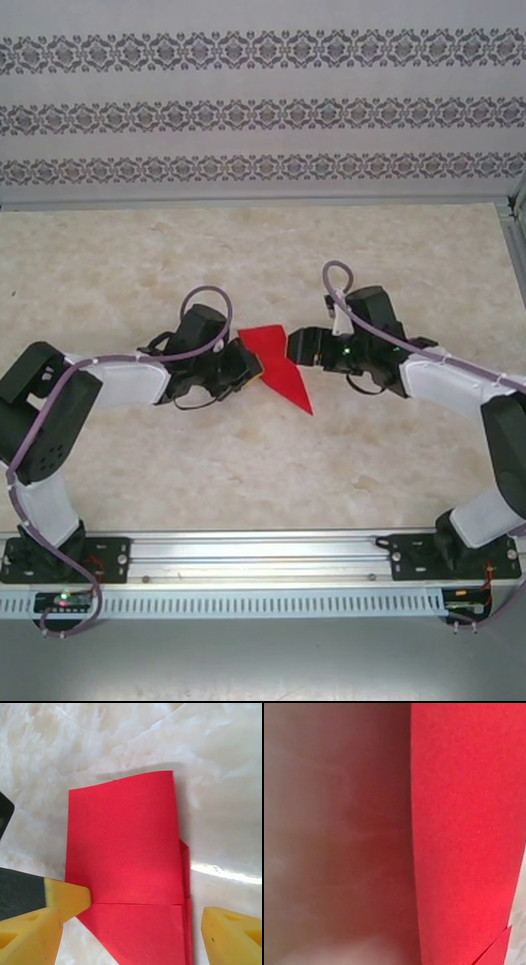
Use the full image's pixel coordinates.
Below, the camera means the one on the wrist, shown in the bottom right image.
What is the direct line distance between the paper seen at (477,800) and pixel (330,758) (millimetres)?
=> ~56 mm
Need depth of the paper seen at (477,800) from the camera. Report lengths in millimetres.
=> ~129 mm
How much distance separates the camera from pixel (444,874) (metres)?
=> ~0.126 m
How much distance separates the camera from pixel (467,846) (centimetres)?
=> ~13.1 cm
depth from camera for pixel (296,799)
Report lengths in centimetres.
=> ~9.0 cm
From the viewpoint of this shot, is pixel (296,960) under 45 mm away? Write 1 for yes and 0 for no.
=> 0
